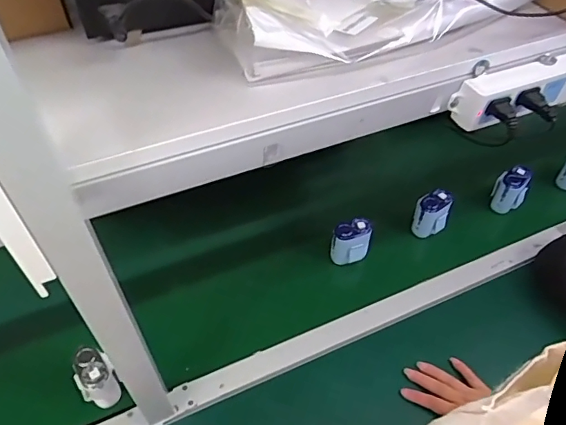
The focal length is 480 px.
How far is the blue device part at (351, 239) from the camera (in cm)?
87.4
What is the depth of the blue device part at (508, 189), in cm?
95.7
